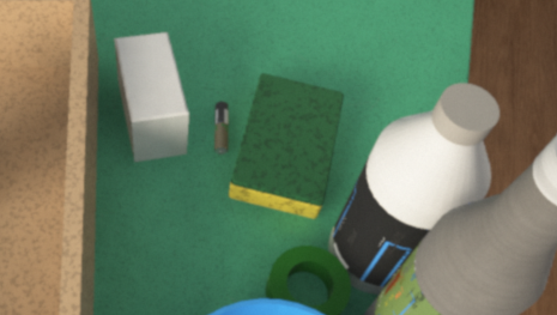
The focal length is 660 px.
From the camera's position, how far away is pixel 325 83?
0.561 metres

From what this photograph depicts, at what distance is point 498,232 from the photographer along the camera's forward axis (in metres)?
0.295

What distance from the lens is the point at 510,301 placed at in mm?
312

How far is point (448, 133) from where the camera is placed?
1.105ft

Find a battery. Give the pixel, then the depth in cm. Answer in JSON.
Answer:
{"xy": [221, 127], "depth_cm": 50.8}

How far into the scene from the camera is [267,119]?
1.637 feet

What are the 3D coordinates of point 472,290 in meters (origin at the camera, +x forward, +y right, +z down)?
(0.313, 0.091, 0.063)

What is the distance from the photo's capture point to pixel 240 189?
47.2cm

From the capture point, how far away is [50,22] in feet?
1.586

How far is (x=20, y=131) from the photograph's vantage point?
487 mm

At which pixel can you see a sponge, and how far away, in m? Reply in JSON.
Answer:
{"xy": [288, 146], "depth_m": 0.488}

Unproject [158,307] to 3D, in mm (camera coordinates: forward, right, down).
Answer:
(434, -81, 101)
